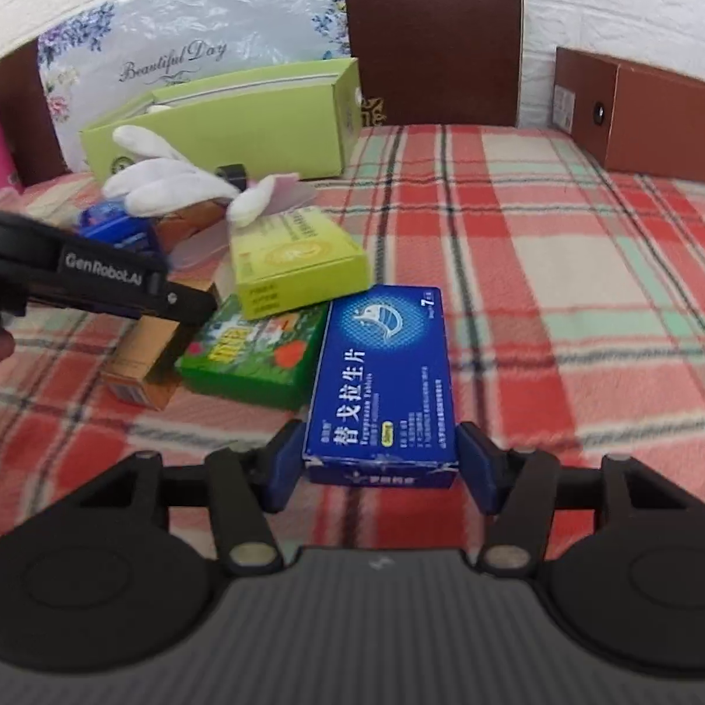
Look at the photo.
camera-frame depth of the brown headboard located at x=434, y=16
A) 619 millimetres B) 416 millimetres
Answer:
B)
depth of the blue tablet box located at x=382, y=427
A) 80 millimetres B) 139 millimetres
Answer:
B)
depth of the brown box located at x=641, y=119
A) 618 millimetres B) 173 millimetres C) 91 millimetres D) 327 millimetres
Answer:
D)
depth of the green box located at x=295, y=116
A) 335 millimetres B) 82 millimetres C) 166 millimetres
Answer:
A)
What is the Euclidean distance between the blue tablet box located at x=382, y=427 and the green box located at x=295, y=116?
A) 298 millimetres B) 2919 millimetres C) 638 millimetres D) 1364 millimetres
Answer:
A)
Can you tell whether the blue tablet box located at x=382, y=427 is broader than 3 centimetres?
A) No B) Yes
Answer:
B)
